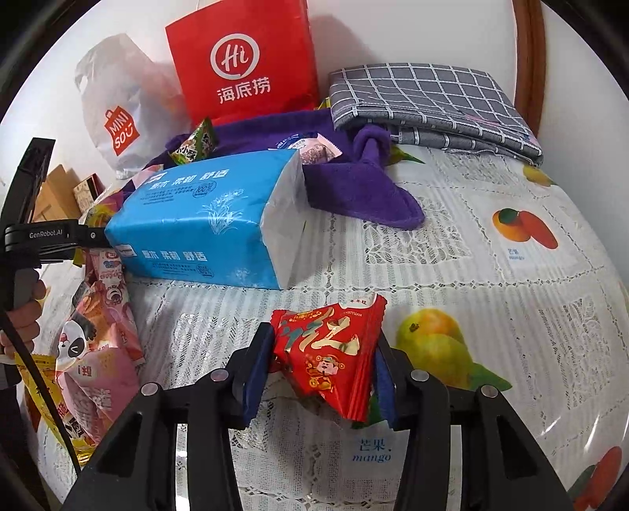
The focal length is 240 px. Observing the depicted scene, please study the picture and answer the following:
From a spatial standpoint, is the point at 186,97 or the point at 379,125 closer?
the point at 379,125

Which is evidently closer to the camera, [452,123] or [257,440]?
[257,440]

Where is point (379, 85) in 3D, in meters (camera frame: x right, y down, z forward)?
(0.100, -0.305, 0.311)

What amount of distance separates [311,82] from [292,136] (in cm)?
12.6

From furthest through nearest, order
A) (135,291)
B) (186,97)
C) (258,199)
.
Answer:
1. (186,97)
2. (135,291)
3. (258,199)

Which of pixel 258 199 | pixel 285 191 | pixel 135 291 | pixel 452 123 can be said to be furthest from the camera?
pixel 452 123

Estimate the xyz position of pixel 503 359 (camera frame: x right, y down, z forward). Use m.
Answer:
(0.103, 0.051, 0.100)

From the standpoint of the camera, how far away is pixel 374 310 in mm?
99

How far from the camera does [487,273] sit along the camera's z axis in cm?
13.9

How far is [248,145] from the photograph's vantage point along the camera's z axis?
1.057 ft

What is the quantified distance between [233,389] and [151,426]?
3.2cm

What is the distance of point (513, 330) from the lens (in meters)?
0.109

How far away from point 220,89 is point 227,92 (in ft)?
0.046

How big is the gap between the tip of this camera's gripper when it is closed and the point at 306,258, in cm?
5.7

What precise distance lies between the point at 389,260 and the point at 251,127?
0.326 m

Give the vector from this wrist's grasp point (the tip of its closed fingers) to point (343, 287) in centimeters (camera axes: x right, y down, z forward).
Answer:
(1.3, -2.4, 1.8)

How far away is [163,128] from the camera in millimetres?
328

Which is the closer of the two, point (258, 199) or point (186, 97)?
point (258, 199)

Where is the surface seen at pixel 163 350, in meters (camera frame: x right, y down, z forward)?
(-0.102, 0.054, 0.128)

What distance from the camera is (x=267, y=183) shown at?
128 mm

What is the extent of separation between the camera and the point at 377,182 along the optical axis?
0.172 metres

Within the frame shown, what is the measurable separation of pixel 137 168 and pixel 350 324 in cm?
54.3

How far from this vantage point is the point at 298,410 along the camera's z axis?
0.101m

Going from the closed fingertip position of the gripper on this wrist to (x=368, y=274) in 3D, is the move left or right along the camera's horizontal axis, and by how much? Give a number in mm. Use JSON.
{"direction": "right", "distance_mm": 30}

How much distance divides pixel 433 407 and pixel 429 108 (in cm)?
34.9

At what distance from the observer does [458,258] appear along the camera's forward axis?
0.150 metres

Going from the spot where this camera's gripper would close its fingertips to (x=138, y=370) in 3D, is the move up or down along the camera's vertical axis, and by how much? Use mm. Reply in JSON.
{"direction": "down", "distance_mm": 32}
